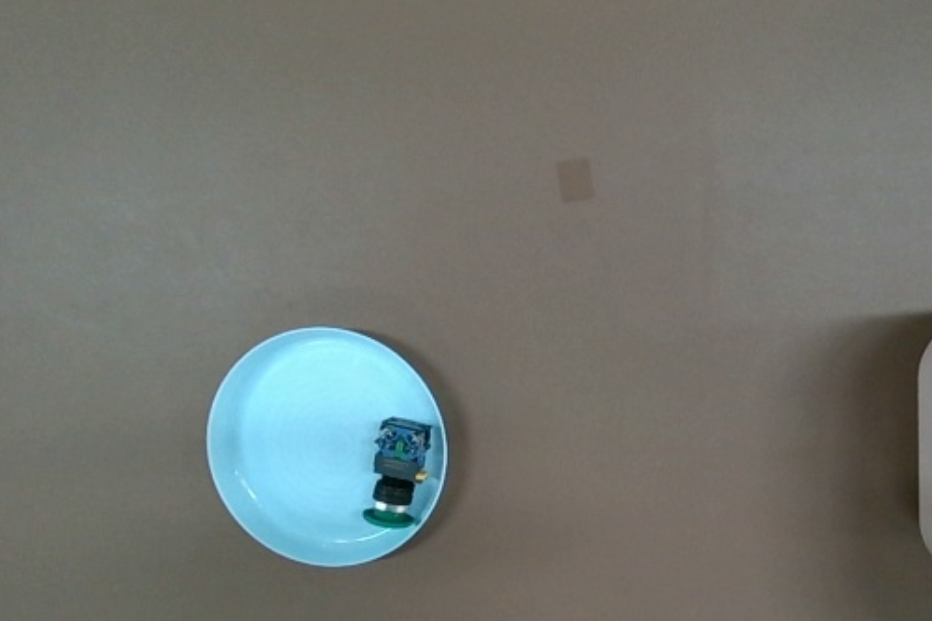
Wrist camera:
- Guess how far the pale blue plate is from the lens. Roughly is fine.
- 56 cm.
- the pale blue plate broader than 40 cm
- Nope.
